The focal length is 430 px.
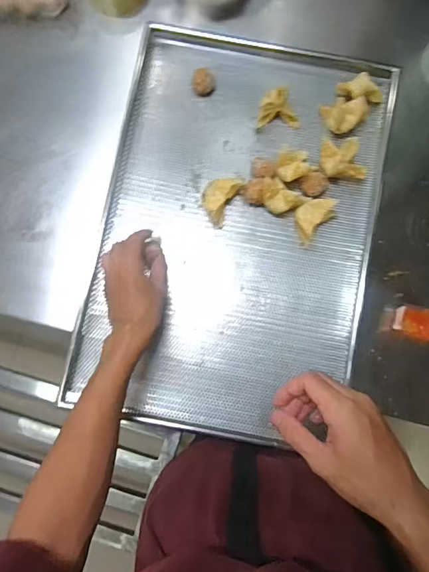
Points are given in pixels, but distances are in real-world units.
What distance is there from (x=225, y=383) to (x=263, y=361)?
0.069 metres

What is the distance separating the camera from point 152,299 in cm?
57.9

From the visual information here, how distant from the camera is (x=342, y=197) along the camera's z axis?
0.697 m

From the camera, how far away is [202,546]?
14.79 inches

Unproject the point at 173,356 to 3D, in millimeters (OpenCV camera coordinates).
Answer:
(-63, 109, 668)

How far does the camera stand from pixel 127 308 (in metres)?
0.544

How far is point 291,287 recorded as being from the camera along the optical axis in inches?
26.96

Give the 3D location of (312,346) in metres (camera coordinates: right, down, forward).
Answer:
(0.152, 0.094, 0.671)

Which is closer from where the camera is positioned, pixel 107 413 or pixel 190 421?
pixel 107 413

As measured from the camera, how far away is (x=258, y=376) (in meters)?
0.668

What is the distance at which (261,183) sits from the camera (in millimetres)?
660

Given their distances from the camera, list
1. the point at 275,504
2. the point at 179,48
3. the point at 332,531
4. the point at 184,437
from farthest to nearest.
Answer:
the point at 184,437
the point at 179,48
the point at 275,504
the point at 332,531

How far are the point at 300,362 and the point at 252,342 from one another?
7.9cm

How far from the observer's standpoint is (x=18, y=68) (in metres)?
0.746

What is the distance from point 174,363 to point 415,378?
0.390 meters

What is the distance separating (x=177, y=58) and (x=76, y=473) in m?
0.637

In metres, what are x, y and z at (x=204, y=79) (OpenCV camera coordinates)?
(-0.015, -0.332, 0.695)

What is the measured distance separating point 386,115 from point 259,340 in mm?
411

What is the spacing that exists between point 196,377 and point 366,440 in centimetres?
32.1

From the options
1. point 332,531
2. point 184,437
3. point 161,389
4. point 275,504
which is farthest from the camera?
point 184,437

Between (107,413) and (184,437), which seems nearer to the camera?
(107,413)

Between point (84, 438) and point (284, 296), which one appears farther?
point (284, 296)

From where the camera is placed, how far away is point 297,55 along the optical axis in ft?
2.389
